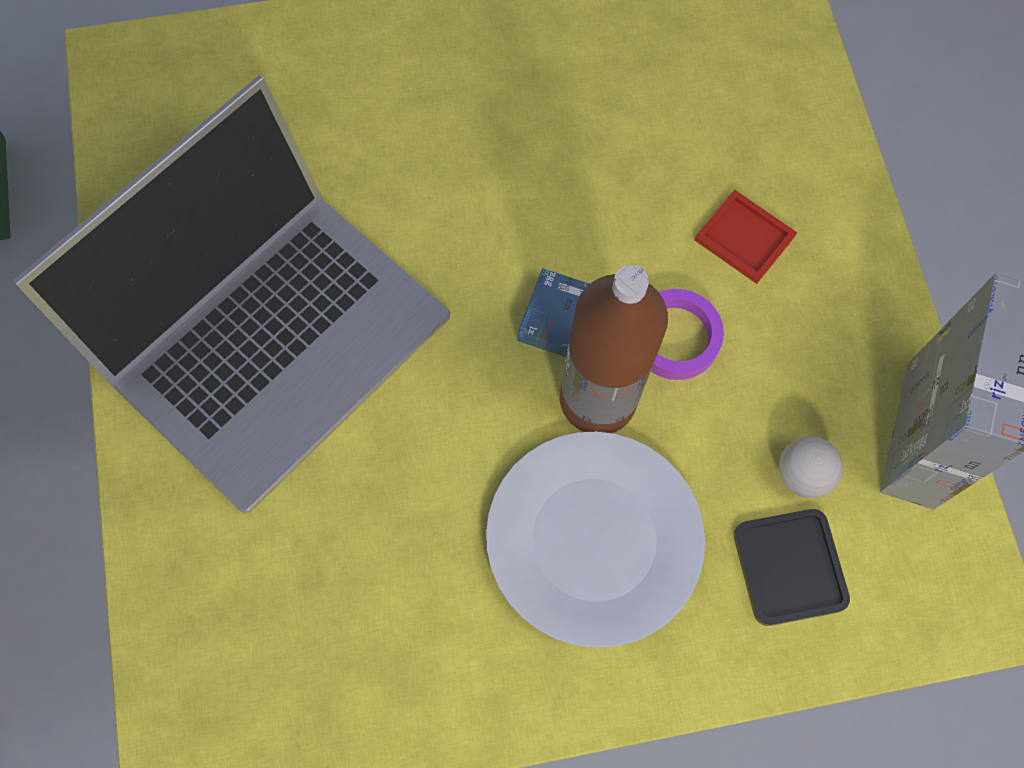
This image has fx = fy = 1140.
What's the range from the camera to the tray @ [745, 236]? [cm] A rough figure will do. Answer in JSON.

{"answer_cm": 136}

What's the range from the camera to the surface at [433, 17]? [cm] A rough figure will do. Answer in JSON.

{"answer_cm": 146}

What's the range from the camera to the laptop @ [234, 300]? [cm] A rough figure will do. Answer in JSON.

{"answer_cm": 131}

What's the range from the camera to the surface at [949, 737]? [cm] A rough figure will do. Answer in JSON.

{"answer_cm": 206}

